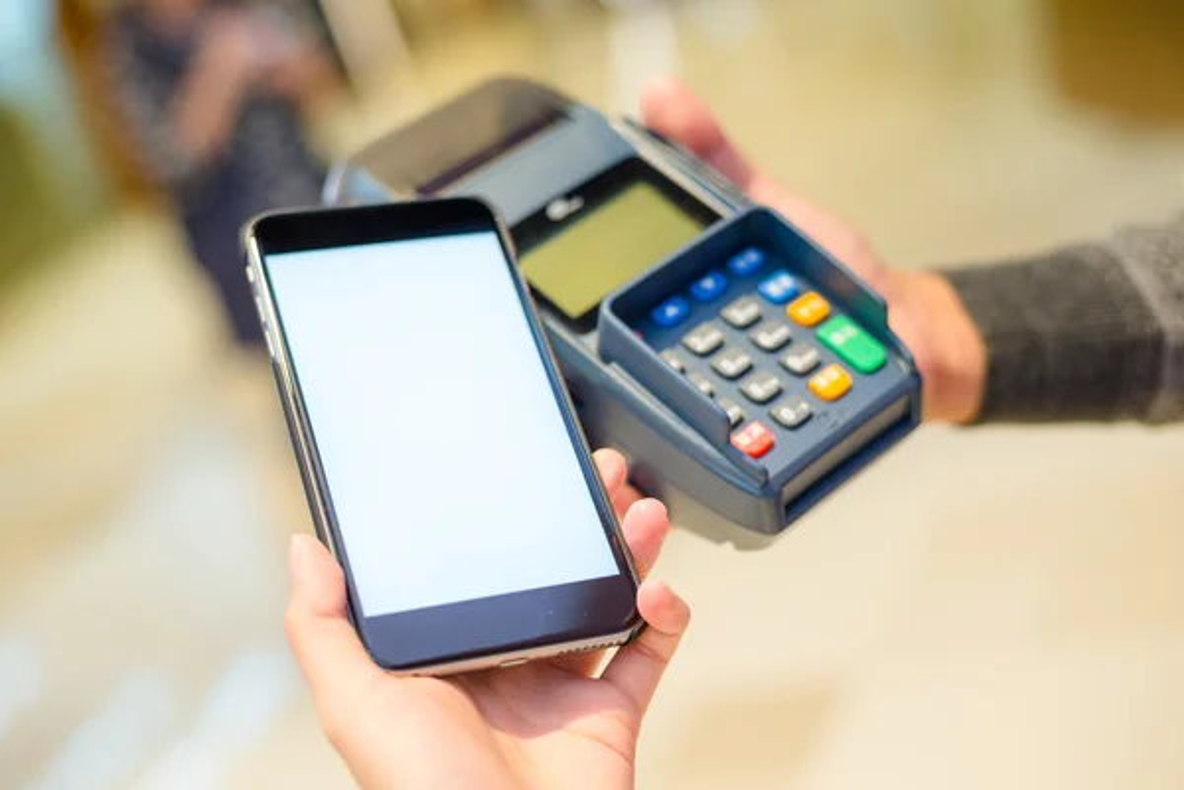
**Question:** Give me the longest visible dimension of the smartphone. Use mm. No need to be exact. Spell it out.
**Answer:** one hundred forty-three millimetres

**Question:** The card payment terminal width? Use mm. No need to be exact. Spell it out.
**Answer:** eighty-three millimetres

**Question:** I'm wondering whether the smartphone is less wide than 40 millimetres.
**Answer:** no

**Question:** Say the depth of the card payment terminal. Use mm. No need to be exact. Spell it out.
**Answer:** six hundred millimetres

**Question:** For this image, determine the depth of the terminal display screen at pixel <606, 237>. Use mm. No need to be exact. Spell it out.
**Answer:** six hundred eighteen millimetres

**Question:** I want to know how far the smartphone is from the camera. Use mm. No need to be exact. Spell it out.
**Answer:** five hundred sixty-four millimetres

